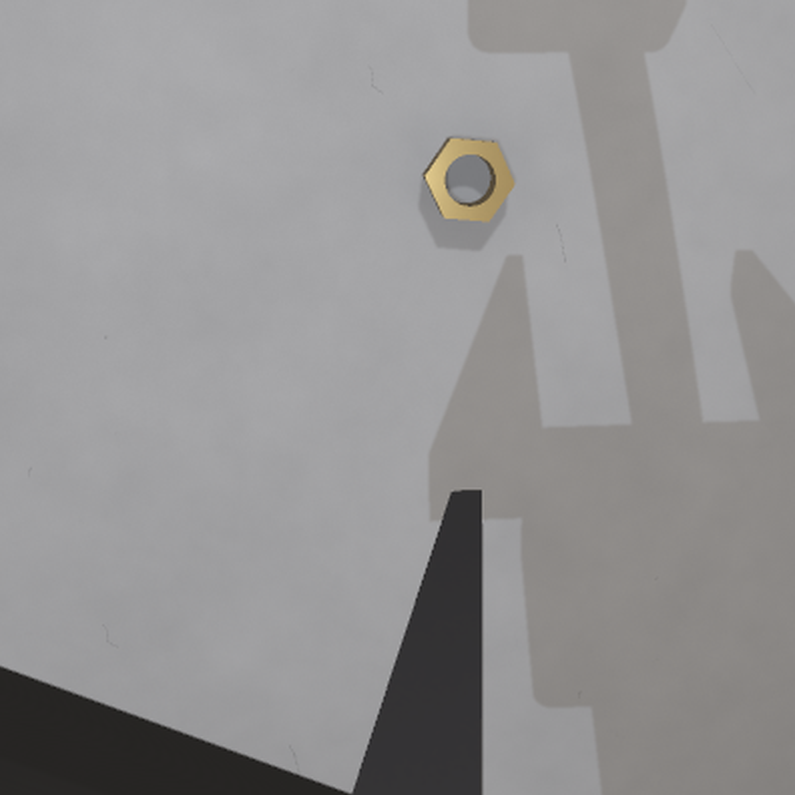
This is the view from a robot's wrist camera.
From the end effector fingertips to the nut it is 262 mm.
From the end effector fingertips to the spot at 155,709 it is 372 mm.
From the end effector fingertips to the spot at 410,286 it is 279 mm.
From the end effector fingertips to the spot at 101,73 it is 325 mm.
